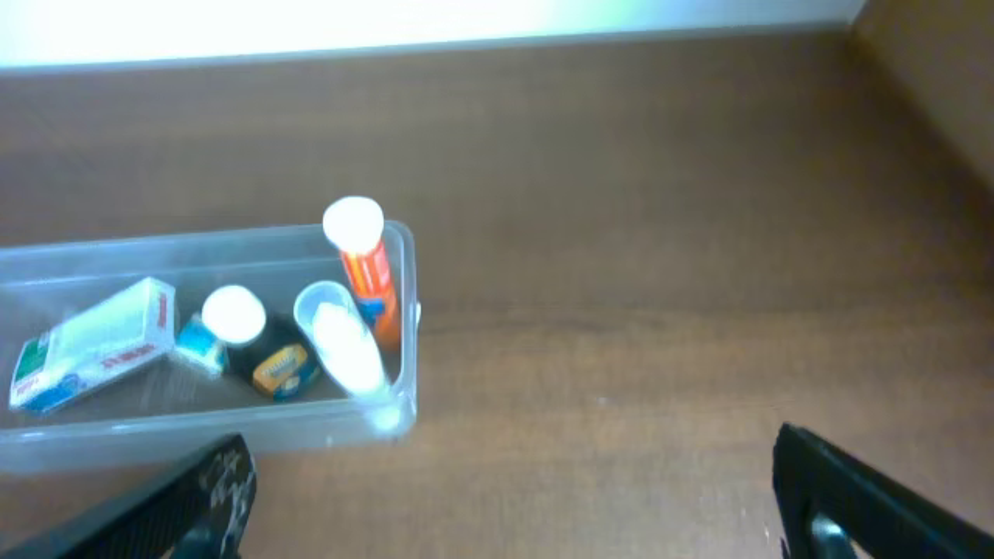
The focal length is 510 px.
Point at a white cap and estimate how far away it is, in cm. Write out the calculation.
Location: (353, 216)
Endpoints: (323, 225), (382, 225)
Apparent size = 382 - 323 = 59 px
Real size ≈ 3.4 cm
Distance = focal length · real size / apparent size = 510 · 3.4 / 59 = 29.4 cm
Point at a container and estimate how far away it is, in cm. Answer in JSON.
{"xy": [47, 441], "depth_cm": 31.2}
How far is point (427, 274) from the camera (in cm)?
44.5
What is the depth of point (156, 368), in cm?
39.4
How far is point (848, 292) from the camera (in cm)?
43.6
